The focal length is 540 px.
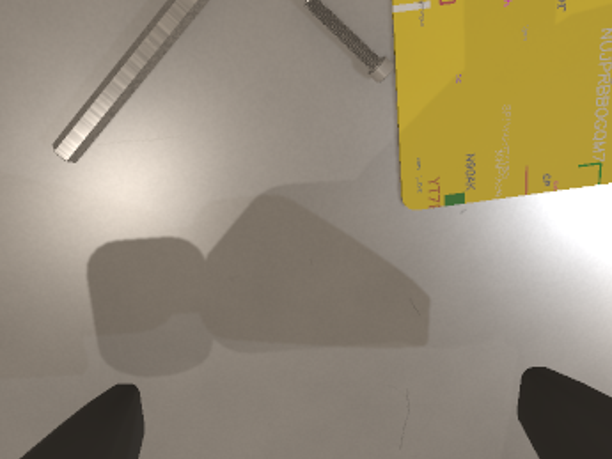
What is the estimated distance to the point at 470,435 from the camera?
0.143 m

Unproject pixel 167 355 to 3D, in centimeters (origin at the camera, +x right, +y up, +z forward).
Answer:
(-3.2, -2.9, 12.5)

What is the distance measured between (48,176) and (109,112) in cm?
2.0

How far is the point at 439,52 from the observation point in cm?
10.8

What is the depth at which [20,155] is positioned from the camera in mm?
106

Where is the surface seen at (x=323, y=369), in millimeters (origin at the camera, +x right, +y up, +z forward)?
(4, -33, 131)

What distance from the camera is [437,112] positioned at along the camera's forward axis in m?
0.112

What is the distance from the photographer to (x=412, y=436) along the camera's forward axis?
0.141m

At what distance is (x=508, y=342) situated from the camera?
135 millimetres

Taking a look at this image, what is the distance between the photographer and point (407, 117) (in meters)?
0.112

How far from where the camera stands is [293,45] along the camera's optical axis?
105mm
